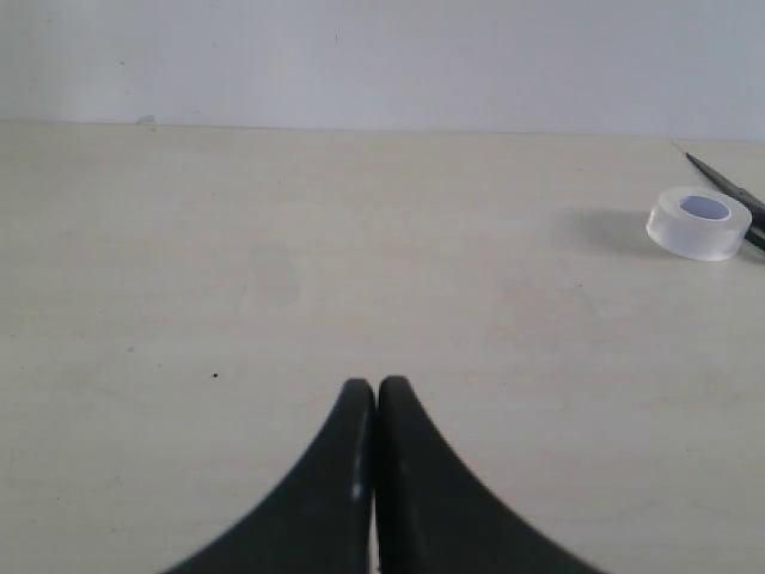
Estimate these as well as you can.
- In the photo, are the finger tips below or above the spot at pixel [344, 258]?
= below
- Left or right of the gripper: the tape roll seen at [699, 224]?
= right
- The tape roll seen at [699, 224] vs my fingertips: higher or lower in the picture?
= higher
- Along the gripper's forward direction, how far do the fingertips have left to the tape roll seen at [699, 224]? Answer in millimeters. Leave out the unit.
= 349
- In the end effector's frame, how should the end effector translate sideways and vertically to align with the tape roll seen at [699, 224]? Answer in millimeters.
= 258 right, 63 down
